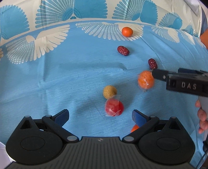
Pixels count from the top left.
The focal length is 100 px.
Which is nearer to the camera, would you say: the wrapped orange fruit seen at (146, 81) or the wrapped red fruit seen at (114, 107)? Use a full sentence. When the wrapped orange fruit seen at (146, 81) and the wrapped red fruit seen at (114, 107) are compared by distance to the camera, the closer is the wrapped red fruit.
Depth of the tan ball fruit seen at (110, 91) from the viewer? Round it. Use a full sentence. The tan ball fruit seen at (110, 91) sits 0.17 metres from the camera.
